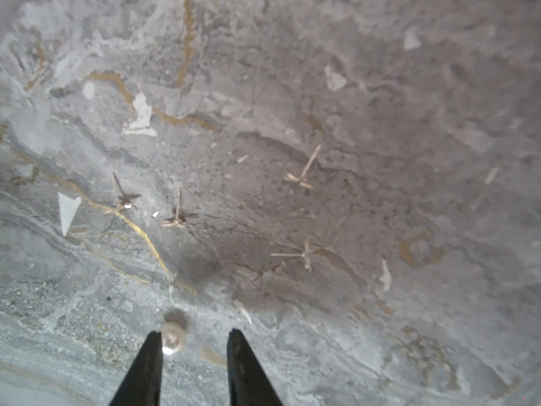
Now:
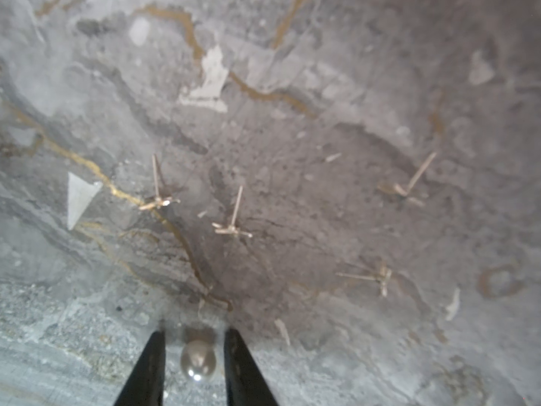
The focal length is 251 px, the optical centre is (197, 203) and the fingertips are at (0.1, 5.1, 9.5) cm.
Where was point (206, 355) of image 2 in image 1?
[178, 334]
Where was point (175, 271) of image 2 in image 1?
[145, 262]
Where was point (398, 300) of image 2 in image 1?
[334, 275]
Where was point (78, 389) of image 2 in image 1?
[88, 375]
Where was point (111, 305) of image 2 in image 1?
[102, 296]
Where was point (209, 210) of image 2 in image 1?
[160, 210]
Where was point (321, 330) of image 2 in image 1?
[275, 308]
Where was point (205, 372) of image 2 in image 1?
[177, 348]
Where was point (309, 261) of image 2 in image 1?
[247, 245]
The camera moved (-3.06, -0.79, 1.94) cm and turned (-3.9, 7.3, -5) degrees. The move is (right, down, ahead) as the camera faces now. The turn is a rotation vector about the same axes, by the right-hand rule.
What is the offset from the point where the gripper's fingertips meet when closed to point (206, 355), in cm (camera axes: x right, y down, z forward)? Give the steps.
Match in image 1: (178, 334)
Lens distortion: small
Corrected for the turn = (178, 334) rotated by (3.9, -7.3, 5) degrees = (136, 312)
Shift in x = 136 - 206 = -70 px
Pixels from centre = 136 - 197 = -61 px
Depth = (focal length × move right - pixels from centre × move ahead) / shift = (251 × (-3.06) - (-61) × 1.94) / (-70) = (-768.06 - (-118.34)) / (-70) = -649.72 / (-70) = 9.3 cm
Right of the camera ≈ 0.3 cm
Down from the camera ≈ 5.2 cm
Offset = (right, down, depth) - fingertips = (0.3, 5.2, 9.3) - (0.1, 5.1, 9.5) = (0.2, 0.1, -0.2) cm
Would closing now pinch that exact spot? yes
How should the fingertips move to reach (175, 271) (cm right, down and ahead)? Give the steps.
Match in image 1: (145, 262)
Lens distortion: small
Corrected for the turn = (145, 262) rotated by (3.9, -7.3, 5) degrees = (107, 240)
Shift in x = 107 - 175 = -68 px
Pixels from centre = 107 - 197 = -90 px
Depth = (focal length × move right - pixels from centre × move ahead) / shift = (251 × (-3.06) - (-90) × 1.94) / (-68) = (-768.06 - (-174.6)) / (-68) = -593.46 / (-68) = 8.7 cm
Right of the camera ≈ -0.8 cm
Down from the camera ≈ 2.2 cm
Offset = (right, down, depth) - fingertips = (-0.8, 2.2, 8.7) - (0.1, 5.1, 9.5) = (-0.9, -2.9, -0.8) cm
Would closing now pinch that exact spot? no
